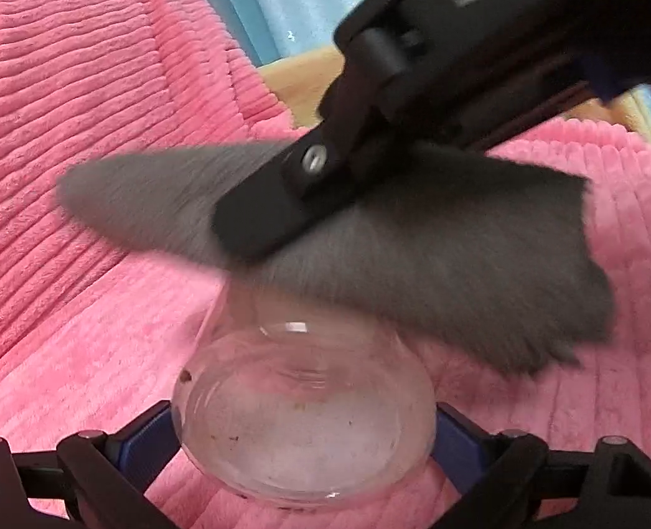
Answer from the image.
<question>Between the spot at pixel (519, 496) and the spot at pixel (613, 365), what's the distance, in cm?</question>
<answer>Estimated: 16.4cm.</answer>
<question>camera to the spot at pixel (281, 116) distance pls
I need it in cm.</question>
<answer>Looks like 67.1cm.</answer>
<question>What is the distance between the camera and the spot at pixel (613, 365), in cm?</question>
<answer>The camera is 19.6cm from the spot at pixel (613, 365).</answer>
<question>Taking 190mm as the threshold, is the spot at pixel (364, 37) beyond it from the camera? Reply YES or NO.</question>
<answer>NO</answer>
